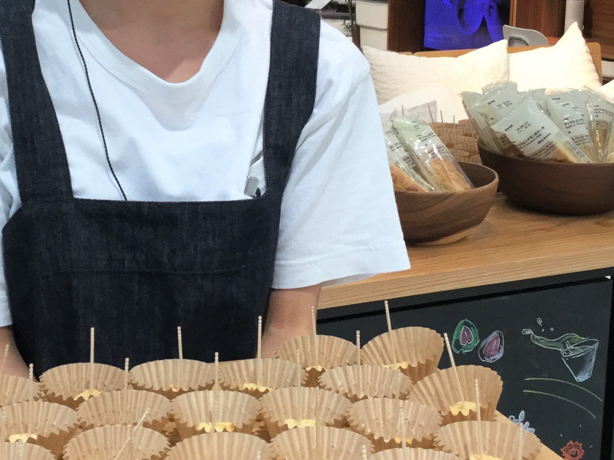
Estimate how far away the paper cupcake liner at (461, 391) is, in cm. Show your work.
Edge pixels: (409, 398), (501, 389)
Physical span ≈ 8.8 cm
Span in the image = sqrt((501 - 409)^2 + (398 - 389)^2) = 92 px
Focal length ≈ 1060 px
Distance from the camera = focal length * physical span / span in the image = 1060 * 8.8 / 92 = 101.4 cm
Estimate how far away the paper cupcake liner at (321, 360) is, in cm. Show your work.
Edge pixels: (275, 355), (359, 355)
Physical span ≈ 8.6 cm
Span in the image = 359 - 275 = 84 px
Distance from the camera = focal length * physical span / span in the image = 1060 * 8.6 / 84 = 108.5 cm
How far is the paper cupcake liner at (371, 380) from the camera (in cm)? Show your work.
Edge pixels: (318, 384), (411, 381)
Physical span ≈ 8.9 cm
Span in the image = sqrt((411 - 318)^2 + (384 - 381)^2) = 93 px
Distance from the camera = focal length * physical span / span in the image = 1060 * 8.9 / 93 = 101.4 cm
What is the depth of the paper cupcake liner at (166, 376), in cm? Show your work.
Edge pixels: (129, 378), (213, 378)
Physical span ≈ 8.1 cm
Span in the image = 213 - 129 = 84 px
Distance from the camera = focal length * physical span / span in the image = 1060 * 8.1 / 84 = 102.2 cm
